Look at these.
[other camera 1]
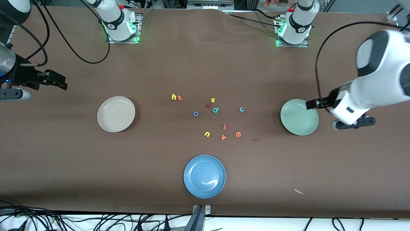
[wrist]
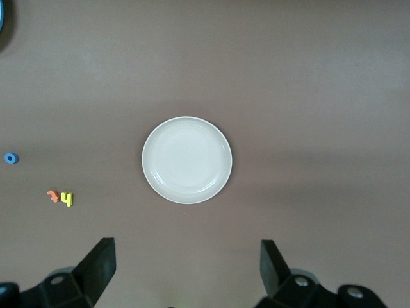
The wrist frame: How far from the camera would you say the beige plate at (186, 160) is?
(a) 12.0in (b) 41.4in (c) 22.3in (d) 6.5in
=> c
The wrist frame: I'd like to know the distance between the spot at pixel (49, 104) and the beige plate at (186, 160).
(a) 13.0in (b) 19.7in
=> a
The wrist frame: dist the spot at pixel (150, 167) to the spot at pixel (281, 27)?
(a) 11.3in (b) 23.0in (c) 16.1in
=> c
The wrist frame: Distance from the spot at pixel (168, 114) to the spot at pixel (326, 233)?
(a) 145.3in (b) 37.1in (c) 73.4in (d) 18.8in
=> d
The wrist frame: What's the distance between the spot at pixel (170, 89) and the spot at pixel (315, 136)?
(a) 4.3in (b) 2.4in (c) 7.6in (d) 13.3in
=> d
